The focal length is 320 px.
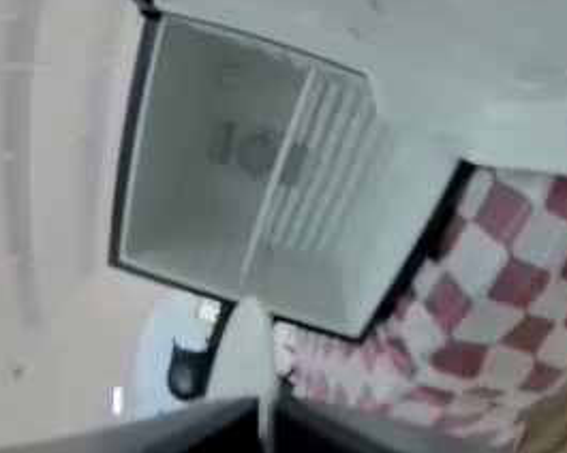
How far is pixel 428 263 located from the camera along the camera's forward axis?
0.459 m

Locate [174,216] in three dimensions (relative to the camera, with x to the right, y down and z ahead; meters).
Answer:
(-0.222, -0.021, 0.634)

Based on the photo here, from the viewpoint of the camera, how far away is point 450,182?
409 millimetres

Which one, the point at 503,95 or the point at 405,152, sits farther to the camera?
the point at 405,152

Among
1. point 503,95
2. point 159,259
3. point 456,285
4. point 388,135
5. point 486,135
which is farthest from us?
point 388,135

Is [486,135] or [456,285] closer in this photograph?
[486,135]

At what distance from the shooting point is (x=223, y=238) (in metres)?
0.630

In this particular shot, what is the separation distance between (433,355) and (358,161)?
1.218 feet

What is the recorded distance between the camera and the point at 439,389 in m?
0.426

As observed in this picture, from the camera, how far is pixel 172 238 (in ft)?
1.864

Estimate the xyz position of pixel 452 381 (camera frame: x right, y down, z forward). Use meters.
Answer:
(0.248, 0.222, 0.413)

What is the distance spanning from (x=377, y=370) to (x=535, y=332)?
0.248 meters

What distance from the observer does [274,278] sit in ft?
1.873

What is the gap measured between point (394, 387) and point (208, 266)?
35.5cm

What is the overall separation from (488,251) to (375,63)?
24.9cm

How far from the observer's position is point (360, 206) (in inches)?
25.42

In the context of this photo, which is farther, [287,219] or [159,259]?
[287,219]

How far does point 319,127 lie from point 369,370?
0.445 metres

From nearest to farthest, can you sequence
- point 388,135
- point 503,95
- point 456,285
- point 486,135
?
1. point 503,95
2. point 486,135
3. point 456,285
4. point 388,135

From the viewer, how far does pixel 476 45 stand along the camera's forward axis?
199 millimetres

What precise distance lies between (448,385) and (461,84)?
402mm

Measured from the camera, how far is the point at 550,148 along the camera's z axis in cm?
20.9

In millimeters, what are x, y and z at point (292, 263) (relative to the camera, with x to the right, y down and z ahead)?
(17, 74, 634)
